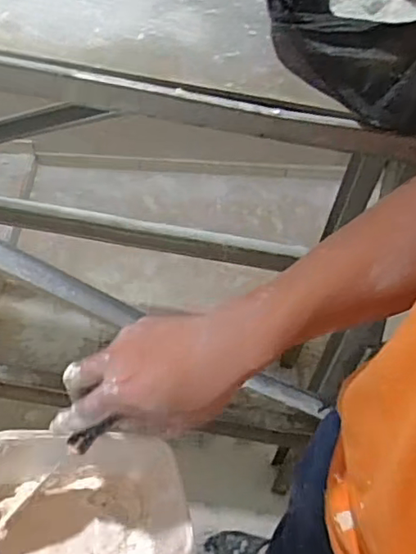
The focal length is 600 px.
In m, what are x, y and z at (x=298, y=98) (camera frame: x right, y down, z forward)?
(0.087, -0.172, 0.575)

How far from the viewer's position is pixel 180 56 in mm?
583

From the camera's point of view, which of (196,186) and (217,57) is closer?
(217,57)

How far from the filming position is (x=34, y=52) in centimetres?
55.8

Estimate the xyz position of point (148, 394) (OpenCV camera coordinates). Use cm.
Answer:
(-4.2, 8.2, 42.1)

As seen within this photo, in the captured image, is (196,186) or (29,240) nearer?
(29,240)

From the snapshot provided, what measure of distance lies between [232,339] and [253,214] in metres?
1.504

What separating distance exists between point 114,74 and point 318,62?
0.640 feet

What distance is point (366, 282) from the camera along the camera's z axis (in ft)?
1.512

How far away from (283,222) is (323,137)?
133.8cm

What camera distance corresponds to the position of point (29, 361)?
159.7 cm

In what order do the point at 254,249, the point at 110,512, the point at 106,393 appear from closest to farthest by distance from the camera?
the point at 106,393 < the point at 110,512 < the point at 254,249

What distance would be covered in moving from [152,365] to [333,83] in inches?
13.02

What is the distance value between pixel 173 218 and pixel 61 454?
1.351 meters

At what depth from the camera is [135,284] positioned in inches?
66.22

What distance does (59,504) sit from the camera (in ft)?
1.782

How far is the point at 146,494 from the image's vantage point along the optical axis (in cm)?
56.9

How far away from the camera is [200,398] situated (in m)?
0.426

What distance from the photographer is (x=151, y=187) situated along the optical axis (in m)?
1.873

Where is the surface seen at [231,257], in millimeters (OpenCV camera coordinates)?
(50, -44, 1309)

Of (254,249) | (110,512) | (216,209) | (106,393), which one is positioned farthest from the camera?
(216,209)

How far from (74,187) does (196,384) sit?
4.818ft

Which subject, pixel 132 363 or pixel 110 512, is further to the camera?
pixel 110 512
